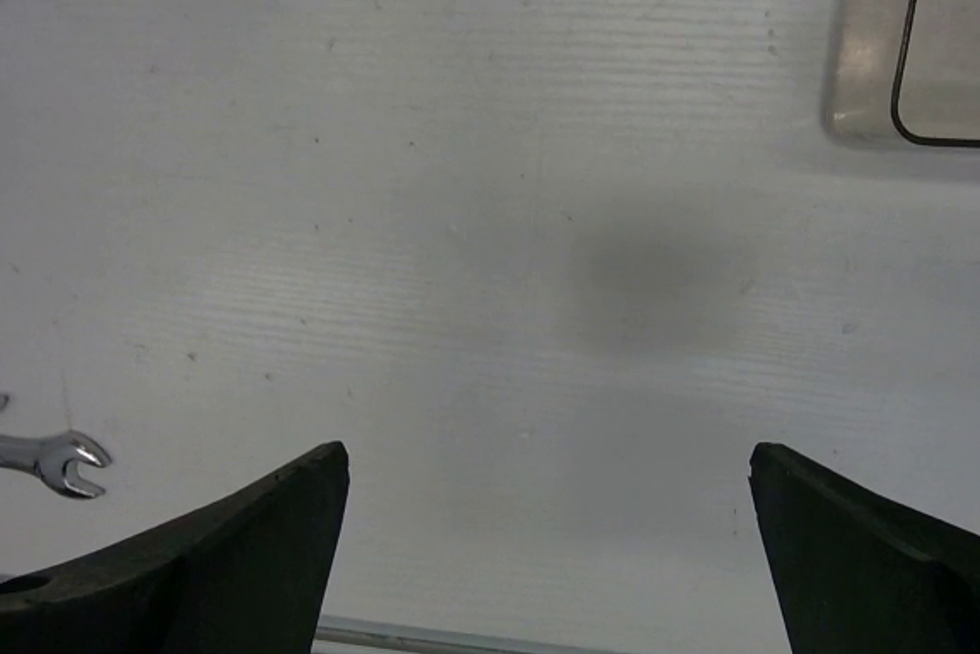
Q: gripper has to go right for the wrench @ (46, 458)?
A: No.
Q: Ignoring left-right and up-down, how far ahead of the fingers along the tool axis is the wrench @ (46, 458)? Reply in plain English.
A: It's 7.4 cm.
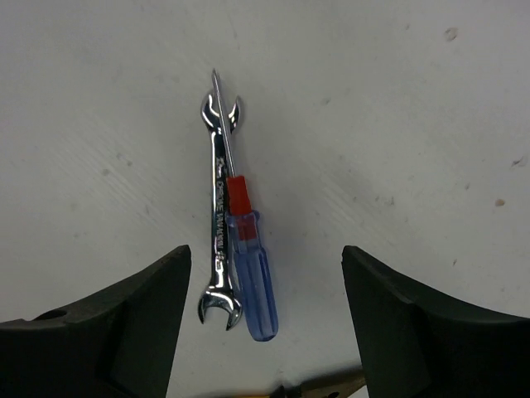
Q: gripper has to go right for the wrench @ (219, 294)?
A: No.
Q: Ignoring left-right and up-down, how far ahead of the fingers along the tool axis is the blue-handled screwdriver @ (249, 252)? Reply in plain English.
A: It's 2.7 cm.
